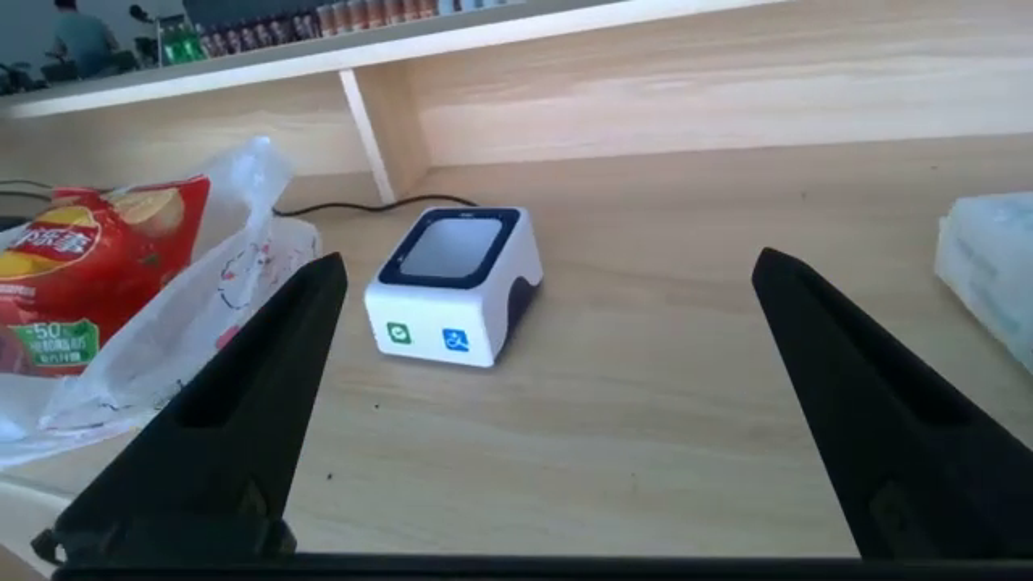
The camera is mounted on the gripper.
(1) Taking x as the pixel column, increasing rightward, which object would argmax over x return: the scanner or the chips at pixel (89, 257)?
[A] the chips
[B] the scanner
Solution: B
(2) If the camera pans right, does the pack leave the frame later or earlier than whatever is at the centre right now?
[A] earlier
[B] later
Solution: B
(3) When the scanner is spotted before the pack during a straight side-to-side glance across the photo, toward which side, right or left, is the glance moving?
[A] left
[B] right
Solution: B
